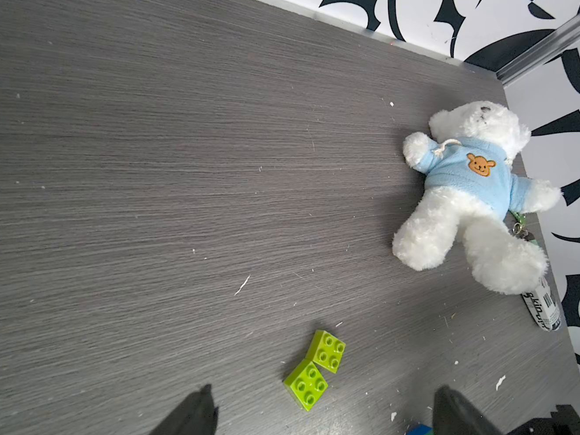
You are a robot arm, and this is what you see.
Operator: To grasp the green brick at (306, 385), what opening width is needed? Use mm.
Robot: about 37 mm
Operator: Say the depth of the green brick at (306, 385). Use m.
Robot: about 0.293 m
